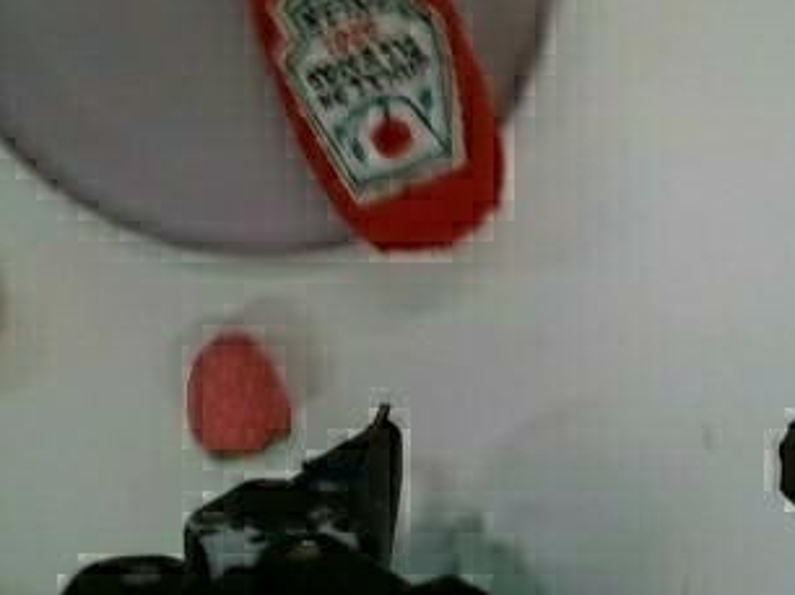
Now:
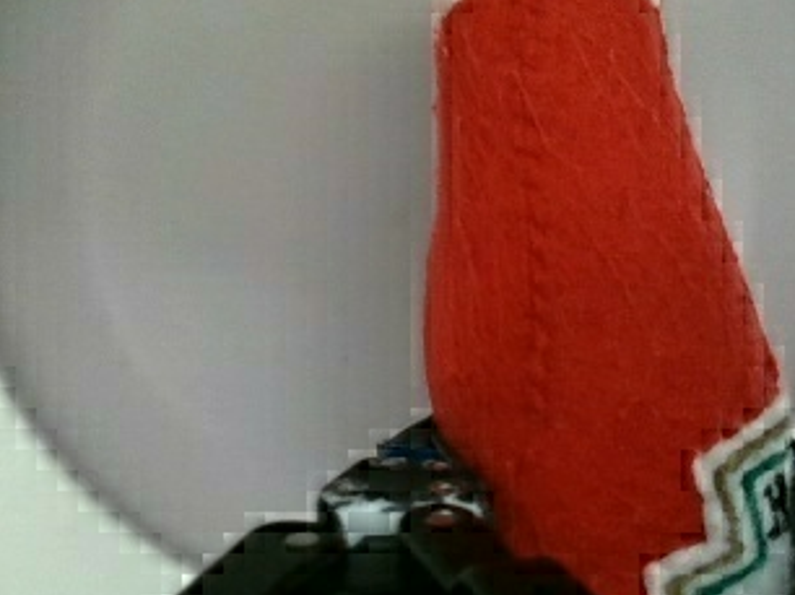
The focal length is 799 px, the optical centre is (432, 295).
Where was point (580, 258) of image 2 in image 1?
out of view
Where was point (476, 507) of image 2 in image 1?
on the gripper
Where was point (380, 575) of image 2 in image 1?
on the gripper
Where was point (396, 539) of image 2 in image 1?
on the gripper
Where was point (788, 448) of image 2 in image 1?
on the gripper
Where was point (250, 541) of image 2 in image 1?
on the gripper
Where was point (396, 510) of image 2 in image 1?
on the gripper
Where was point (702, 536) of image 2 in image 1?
out of view
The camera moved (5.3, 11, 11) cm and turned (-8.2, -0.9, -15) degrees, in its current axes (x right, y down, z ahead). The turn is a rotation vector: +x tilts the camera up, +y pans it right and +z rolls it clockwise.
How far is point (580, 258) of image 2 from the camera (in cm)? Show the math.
In image 1: out of view, so can't triangulate
Depth by eye ≈ 14.8 cm
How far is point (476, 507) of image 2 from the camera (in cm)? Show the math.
In image 1: it moves with the camera, so can't triangulate
Depth by eye ≈ 11.6 cm
